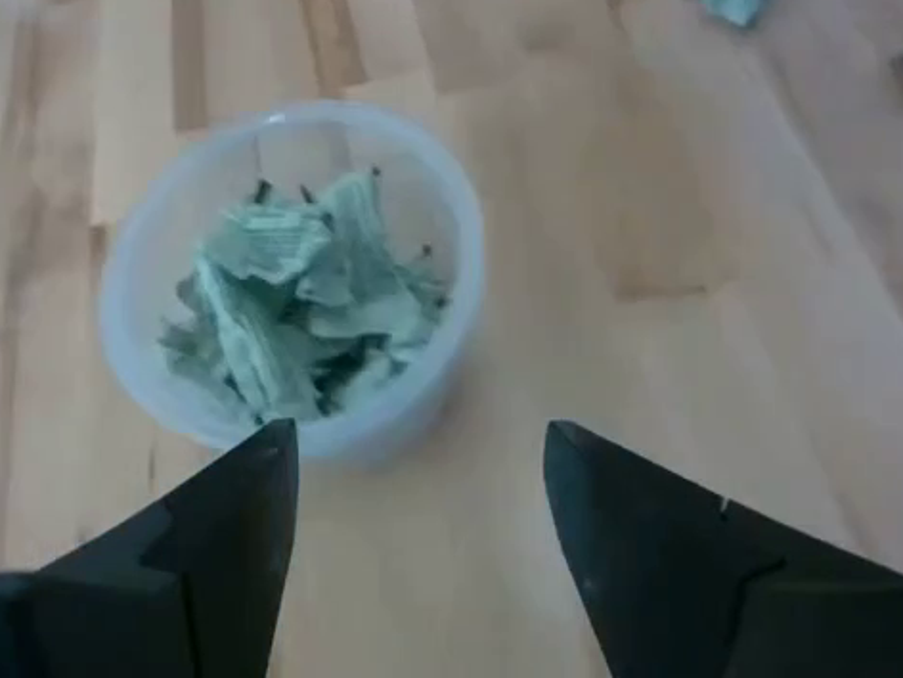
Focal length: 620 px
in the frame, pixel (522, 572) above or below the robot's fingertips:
Below.
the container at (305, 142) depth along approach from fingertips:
4.2 inches.
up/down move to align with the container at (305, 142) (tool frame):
Up: 1.9 inches.
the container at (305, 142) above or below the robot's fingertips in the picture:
Above.
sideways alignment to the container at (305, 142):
Left: 1.2 inches.
